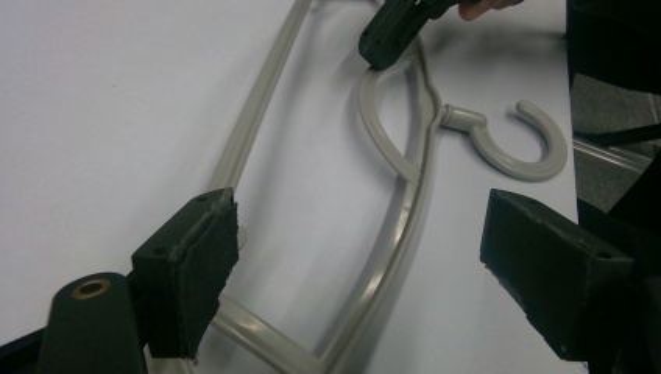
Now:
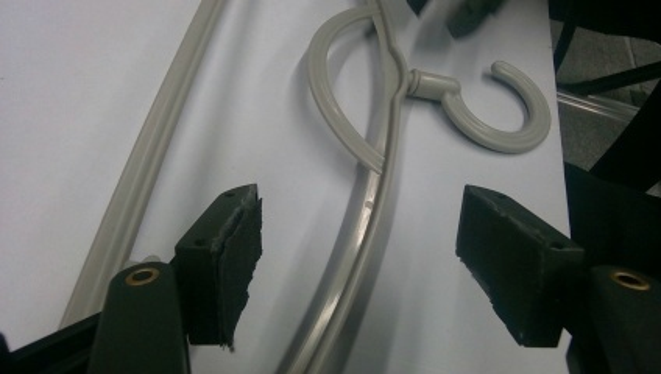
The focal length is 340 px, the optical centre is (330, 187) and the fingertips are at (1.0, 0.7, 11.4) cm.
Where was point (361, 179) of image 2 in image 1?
[400, 190]
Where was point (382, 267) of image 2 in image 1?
[413, 265]
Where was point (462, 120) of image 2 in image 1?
[487, 150]
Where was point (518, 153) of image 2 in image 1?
[536, 181]
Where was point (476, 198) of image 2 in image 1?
[504, 203]
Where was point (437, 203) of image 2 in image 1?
[463, 214]
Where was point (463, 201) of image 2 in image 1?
[489, 208]
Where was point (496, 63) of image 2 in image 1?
[520, 101]
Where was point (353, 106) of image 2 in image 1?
[394, 131]
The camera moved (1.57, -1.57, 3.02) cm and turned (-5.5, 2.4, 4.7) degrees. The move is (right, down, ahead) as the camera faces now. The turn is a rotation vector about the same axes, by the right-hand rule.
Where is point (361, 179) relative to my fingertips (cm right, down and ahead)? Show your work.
In image 1: (400, 190)
Lens distortion: small
With the camera's turn undone = (400, 190) rotated by (5.5, -2.4, -4.7) degrees = (384, 152)
Disparity in y = 152 - 179 = -27 px
Pixels from centre = 152 - 187 = -35 px
Depth = (focal length * move down - pixels from centre * move ahead) / disparity = (340 * (-1.57) - (-35) * 3.02) / (-27) = (-533.8 - (-105.7)) / (-27) = -428.1 / (-27) = 15.9 cm
Right of the camera = (x - centre x) * depth / focal length = (361 - 330) * 15.9 / 340 = 1.4 cm
Down from the camera = (y - centre y) * depth / focal length = (179 - 187) * 15.9 / 340 = -0.4 cm
Offset = (right, down, depth) - fingertips = (1.4, -0.4, 15.9) - (1.0, 0.7, 11.4) = (0.4, -1.1, 4.5) cm
Would the fingertips close on that exact spot? no
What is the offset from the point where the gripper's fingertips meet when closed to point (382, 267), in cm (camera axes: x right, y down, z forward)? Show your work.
In image 1: (413, 265)
Lens distortion: small
With the camera's turn undone = (413, 265) rotated by (5.5, -2.4, -4.7) degrees = (401, 224)
Disparity in y = 224 - 267 = -43 px
Pixels from centre = 224 - 187 = 37 px
Depth = (focal length * move down - pixels from centre * move ahead) / disparity = (340 * (-1.57) - 37 * 3.02) / (-43) = (-533.8 - 111.74) / (-43) = -645.54 / (-43) = 15.0 cm
Right of the camera = (x - centre x) * depth / focal length = (382 - 330) * 15.0 / 340 = 2.3 cm
Down from the camera = (y - centre y) * depth / focal length = (267 - 187) * 15.0 / 340 = 3.5 cm
Offset = (right, down, depth) - fingertips = (2.3, 3.5, 15.0) - (1.0, 0.7, 11.4) = (1.3, 2.8, 3.6) cm
Would the fingertips close on that exact spot? no
